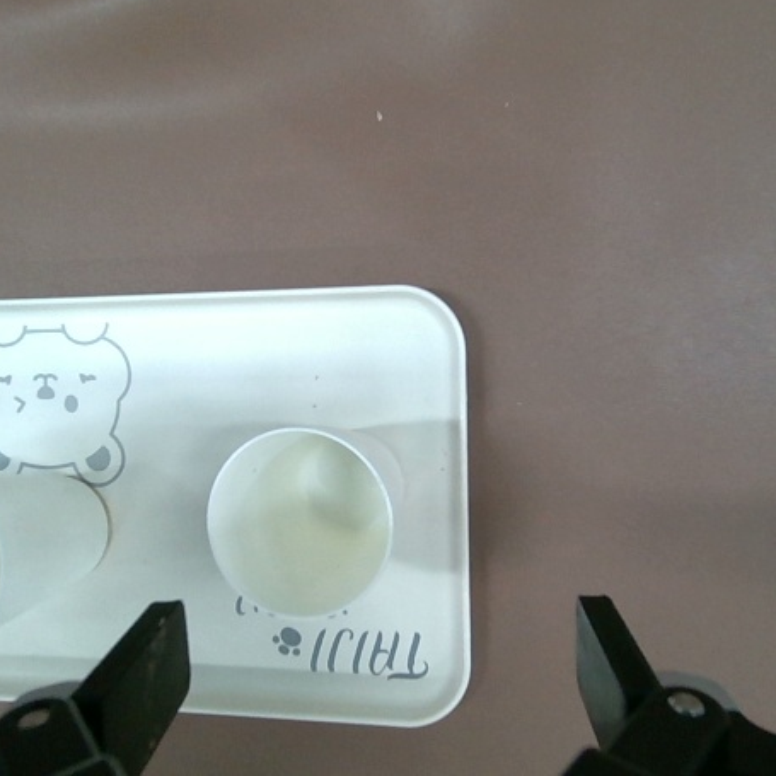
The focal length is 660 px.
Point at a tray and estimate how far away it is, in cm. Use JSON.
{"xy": [161, 382], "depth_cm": 35.5}
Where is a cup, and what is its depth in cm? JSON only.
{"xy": [24, 536], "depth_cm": 30.0}
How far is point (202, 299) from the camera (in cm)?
34.7
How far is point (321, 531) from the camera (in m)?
0.343
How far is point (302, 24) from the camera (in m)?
0.342
